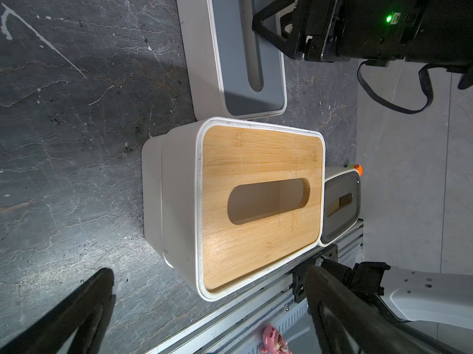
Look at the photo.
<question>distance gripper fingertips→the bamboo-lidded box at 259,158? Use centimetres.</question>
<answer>I'd put it at 9.9 centimeters.</answer>
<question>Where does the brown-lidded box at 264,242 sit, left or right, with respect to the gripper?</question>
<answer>Right, that's it.</answer>
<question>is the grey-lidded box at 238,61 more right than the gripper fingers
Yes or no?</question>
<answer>yes</answer>
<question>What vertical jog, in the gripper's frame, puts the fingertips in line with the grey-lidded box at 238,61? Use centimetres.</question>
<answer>8.9 centimeters up.</answer>
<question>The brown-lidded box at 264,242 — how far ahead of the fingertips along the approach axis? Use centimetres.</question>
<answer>Looks like 6.6 centimeters.</answer>
